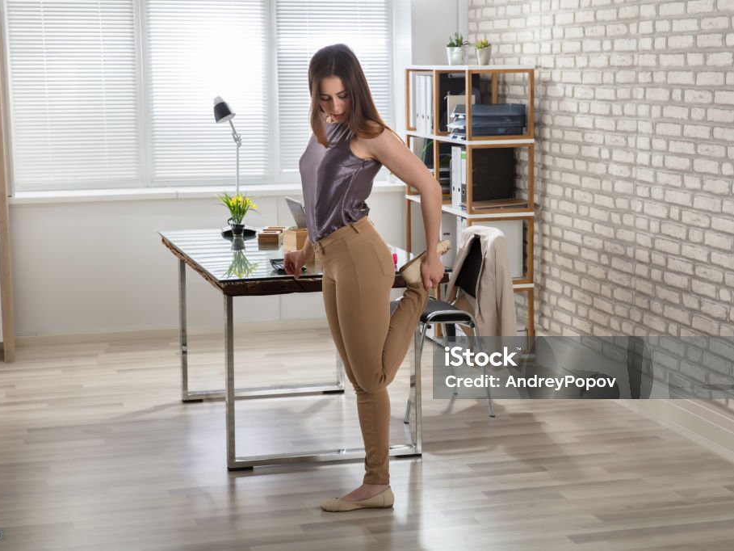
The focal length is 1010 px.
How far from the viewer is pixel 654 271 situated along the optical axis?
14.7ft

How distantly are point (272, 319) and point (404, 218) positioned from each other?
3.56ft

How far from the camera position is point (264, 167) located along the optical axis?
21.6ft

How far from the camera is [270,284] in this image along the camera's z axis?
3.77 m

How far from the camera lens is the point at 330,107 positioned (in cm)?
324

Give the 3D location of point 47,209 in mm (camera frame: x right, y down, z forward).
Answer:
(-1890, -389, 5937)

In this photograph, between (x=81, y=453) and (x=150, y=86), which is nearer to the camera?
(x=81, y=453)

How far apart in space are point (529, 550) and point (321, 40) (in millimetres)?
4215

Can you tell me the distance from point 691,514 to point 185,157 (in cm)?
404

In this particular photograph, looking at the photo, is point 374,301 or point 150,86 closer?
point 374,301

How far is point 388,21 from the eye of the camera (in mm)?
6640

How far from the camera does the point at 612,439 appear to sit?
4.27 m

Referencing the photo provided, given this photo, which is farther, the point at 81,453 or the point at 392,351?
the point at 81,453

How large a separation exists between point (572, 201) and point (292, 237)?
5.47ft

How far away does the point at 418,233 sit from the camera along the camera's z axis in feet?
21.6

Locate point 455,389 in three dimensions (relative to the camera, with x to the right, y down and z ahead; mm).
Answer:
(441, 564, 5023)

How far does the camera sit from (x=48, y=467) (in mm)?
3939

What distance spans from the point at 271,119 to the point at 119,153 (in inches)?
39.1

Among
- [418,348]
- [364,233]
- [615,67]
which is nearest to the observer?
[364,233]

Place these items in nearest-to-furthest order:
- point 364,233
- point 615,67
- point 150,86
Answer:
point 364,233
point 615,67
point 150,86

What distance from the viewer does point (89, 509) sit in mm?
3506

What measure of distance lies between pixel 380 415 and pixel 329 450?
2.37ft

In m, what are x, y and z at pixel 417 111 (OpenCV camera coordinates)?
(0.30, -0.99, 6.13)
